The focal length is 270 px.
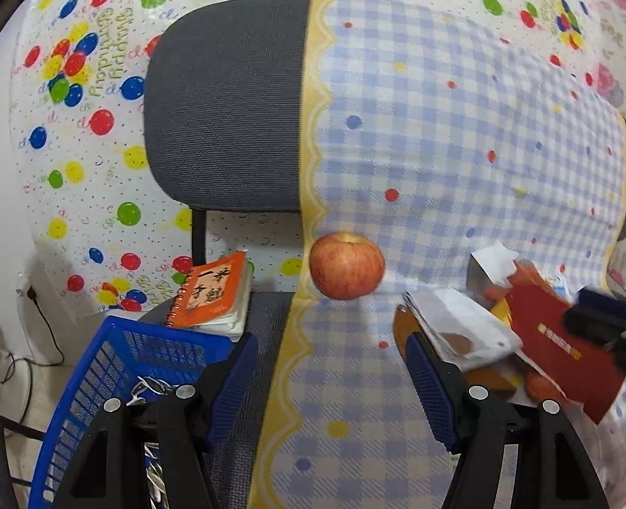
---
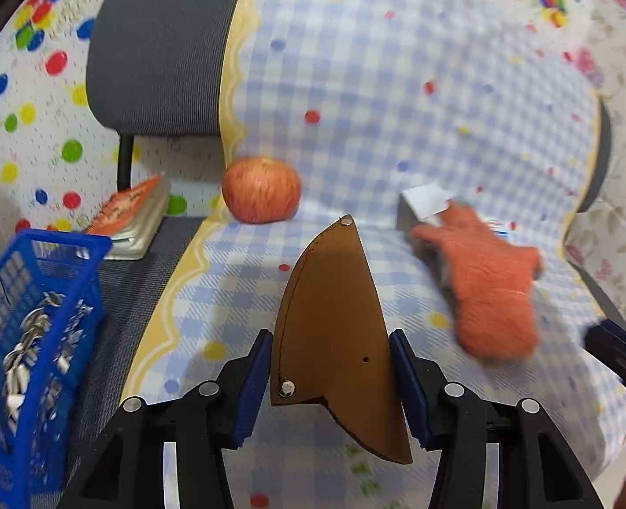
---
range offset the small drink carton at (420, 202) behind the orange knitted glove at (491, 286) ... 10.8 cm
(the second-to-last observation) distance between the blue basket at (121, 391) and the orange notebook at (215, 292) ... 13.0 cm
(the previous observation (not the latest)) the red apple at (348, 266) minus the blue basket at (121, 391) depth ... 12.1 cm
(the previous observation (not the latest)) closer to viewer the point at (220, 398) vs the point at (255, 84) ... the point at (220, 398)
